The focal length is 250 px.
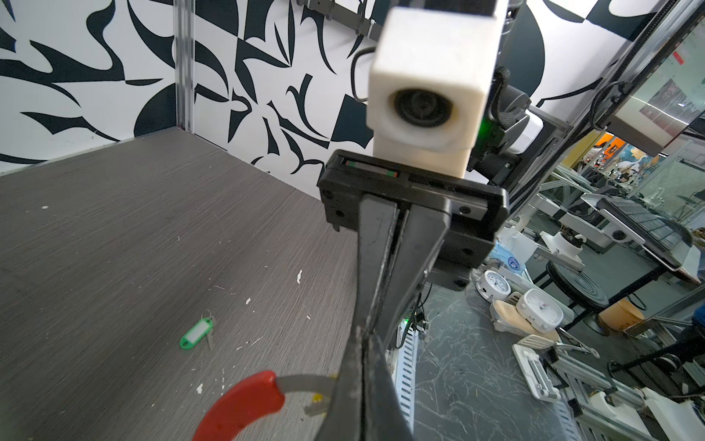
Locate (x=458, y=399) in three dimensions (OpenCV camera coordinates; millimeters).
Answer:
(181, 330, 462)

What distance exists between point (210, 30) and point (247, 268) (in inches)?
24.85

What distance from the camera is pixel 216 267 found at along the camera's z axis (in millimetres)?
476

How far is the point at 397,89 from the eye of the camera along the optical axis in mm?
66

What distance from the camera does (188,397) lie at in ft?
1.074

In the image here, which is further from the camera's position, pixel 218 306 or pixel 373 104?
pixel 218 306

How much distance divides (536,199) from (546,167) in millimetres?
86

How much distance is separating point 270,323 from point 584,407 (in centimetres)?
68.0

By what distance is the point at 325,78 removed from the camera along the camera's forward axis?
0.669 metres

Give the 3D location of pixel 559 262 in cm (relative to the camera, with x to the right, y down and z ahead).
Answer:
(88.3, 21.5, 110.5)

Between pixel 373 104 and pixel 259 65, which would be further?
pixel 259 65

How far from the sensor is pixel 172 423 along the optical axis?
0.996ft

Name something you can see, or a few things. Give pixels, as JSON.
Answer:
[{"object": "red key", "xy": [240, 409]}]

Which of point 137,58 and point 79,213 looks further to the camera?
point 137,58

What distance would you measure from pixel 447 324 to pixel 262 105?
763 mm

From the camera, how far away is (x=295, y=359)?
41.0 centimetres

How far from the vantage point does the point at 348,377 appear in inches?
2.89

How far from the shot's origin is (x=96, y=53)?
21.17 inches
